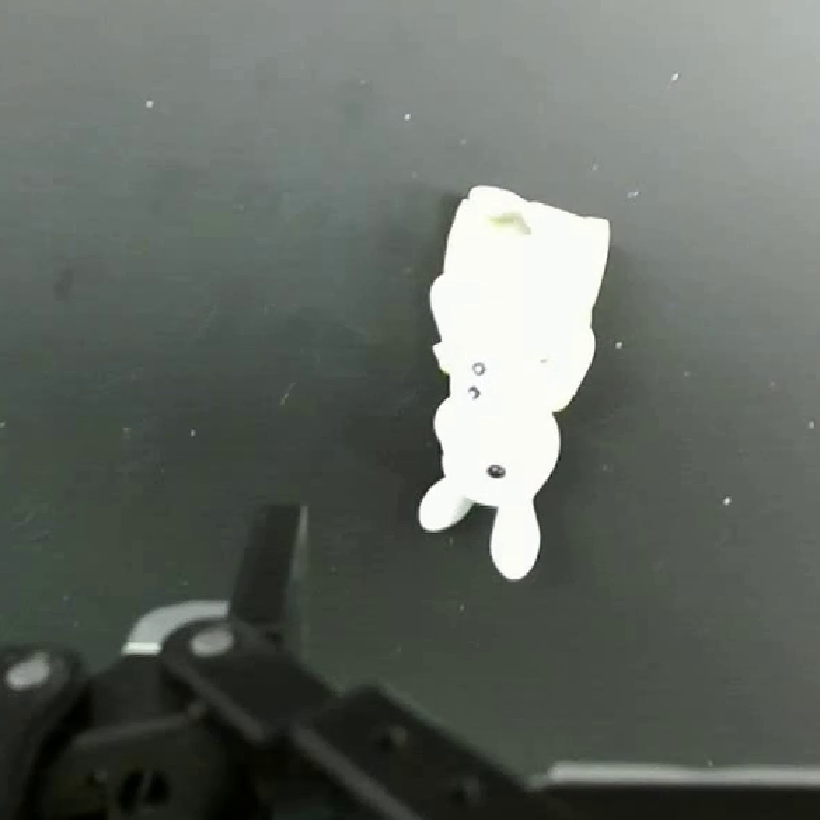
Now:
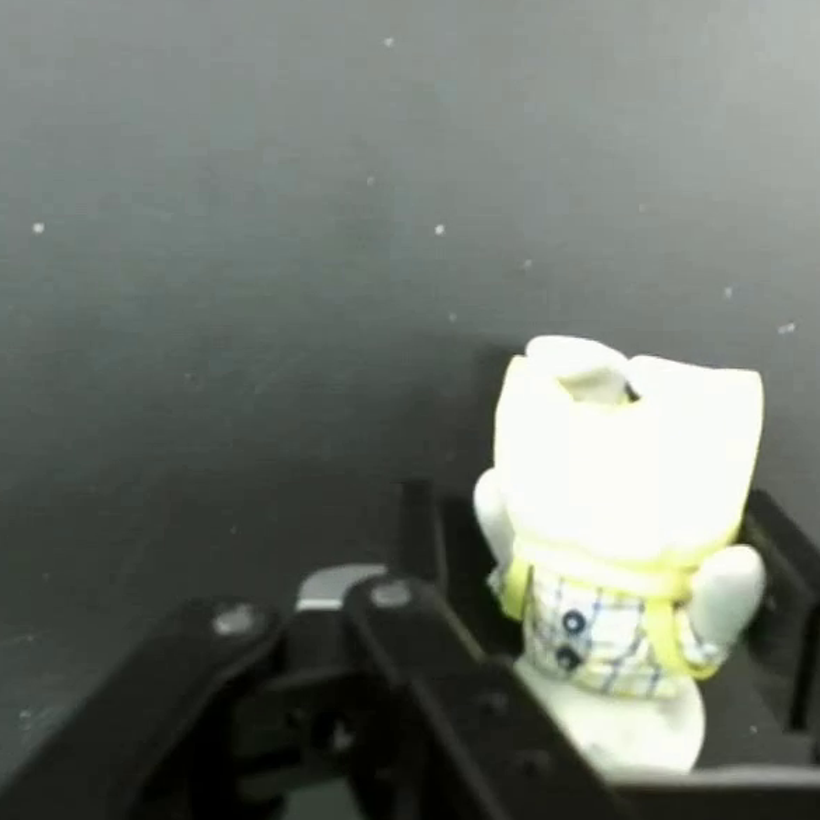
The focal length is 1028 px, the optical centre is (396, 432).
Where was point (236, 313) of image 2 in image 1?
[274, 166]
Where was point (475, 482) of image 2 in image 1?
[431, 285]
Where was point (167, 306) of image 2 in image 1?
[230, 159]
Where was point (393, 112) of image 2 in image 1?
[380, 37]
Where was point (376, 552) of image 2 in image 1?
[359, 332]
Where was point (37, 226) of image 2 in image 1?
[148, 103]
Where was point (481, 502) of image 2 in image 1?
[432, 294]
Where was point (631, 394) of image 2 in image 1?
[526, 230]
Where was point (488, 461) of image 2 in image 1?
[439, 271]
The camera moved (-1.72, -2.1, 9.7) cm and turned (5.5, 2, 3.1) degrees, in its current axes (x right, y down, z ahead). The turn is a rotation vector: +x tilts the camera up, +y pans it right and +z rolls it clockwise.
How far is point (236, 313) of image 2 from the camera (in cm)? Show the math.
Same point in image 1: (274, 166)
Lens distortion: small
Without the rotation = (274, 166) rotated by (-5.5, -2, -3.1) degrees = (229, 276)
Disparity in y = 276 − 313 = -37 px
Pixels from centre = 276 − 432 = -156 px
Depth = (focal length × move down − pixels from centre × move ahead) / disparity = (1028 × (-2.1) − (-156) × 9.7) / (-37) = (-2158.8 − (-1513.2)) / (-37) = -645.6 / (-37) = 17.4 cm
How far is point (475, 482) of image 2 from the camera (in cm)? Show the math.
Same point in image 1: (431, 285)
Lens distortion: small
Without the rotation = (431, 285) rotated by (-5.5, -2, -3.1) degrees = (390, 384)
Disparity in y = 384 − 482 = -98 px
Pixels from centre = 384 − 432 = -48 px
Depth = (focal length × move down − pixels from centre × move ahead) / disparity = (1028 × (-2.1) − (-48) × 9.7) / (-98) = (-2158.8 − (-465.6)) / (-98) = -1693.2 / (-98) = 17.3 cm
